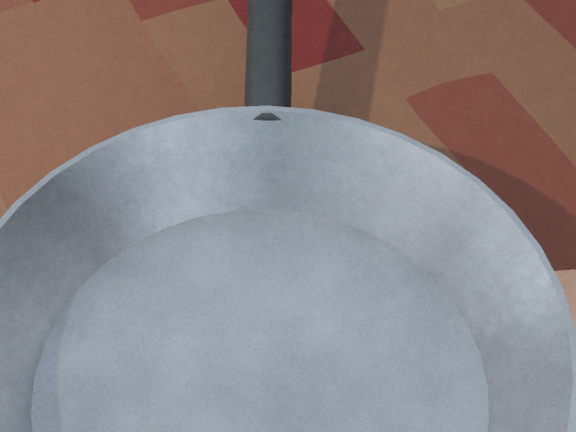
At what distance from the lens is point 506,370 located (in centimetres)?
41.0

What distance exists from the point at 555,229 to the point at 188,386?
0.190m

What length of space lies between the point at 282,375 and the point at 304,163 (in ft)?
0.336

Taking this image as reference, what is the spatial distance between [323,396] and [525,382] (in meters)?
0.080

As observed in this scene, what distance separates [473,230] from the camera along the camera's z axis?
0.435 metres

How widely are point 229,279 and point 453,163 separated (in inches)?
4.34

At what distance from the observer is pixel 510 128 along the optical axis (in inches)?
20.51

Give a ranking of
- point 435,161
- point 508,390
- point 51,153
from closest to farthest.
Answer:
point 508,390, point 435,161, point 51,153

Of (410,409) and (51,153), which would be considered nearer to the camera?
(410,409)

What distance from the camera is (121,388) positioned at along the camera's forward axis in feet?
1.358

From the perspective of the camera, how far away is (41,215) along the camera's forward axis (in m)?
0.429

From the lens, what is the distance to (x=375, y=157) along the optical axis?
0.456 m

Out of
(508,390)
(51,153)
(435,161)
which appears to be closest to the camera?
(508,390)

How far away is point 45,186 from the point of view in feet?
1.409

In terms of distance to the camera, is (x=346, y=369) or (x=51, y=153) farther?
(x=51, y=153)

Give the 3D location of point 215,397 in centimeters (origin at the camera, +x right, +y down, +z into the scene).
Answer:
(-2.9, 7.4, 41.2)

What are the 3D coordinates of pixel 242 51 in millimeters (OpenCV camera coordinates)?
(-25, -90, 555)

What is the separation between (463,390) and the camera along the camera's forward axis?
416mm

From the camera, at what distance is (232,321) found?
17.14 inches

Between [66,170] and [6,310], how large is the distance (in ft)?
0.214

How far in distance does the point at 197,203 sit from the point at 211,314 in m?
0.059

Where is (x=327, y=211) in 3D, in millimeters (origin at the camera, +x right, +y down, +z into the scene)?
(18, -2, 472)

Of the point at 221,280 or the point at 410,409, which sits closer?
the point at 410,409
